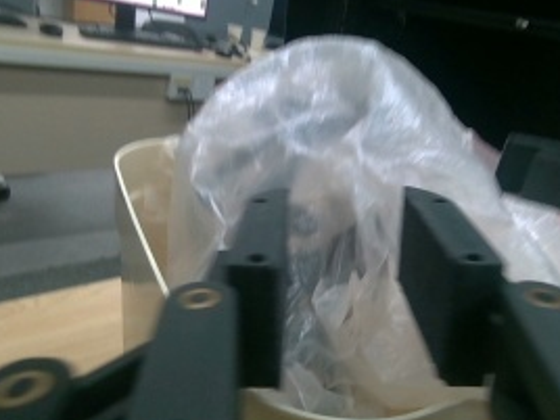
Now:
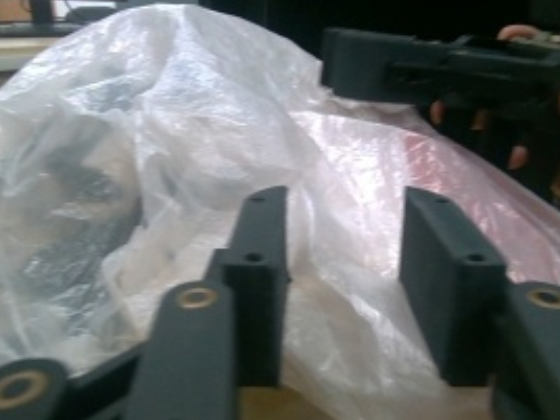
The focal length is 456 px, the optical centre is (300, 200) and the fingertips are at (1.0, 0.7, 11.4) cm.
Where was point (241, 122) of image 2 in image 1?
[452, 169]
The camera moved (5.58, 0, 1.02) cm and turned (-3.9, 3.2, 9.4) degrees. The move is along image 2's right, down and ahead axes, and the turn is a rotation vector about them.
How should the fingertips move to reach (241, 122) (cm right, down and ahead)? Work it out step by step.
Match in image 1: (452, 169)
Lens distortion: small
With the camera's turn undone = (452, 169) rotated by (3.9, -3.2, -9.4) degrees = (416, 116)
Disparity in x = 416 - 241 = 175 px
Pixels from centre = 416 - 300 = 116 px
Depth = (focal length · move right - pixels from centre · move ahead) / disparity = (456 · 5.58 - 116 · 1.02) / 175 = (2544.48 - 118.32) / 175 = 2426.16 / 175 = 13.9 cm
Right of the camera = (x - centre x) · depth / focal length = (241 - 300) · 13.9 / 456 = -1.8 cm
Down from the camera = (y - centre y) · depth / focal length = (122 - 200) · 13.9 / 456 = -2.4 cm
From the fingertips = (right, down, depth) - fingertips = (-1.8, -2.4, 13.9) - (1.0, 0.7, 11.4) = (-2.8, -3.1, 2.5) cm
Would closing now pinch that exact spot? no
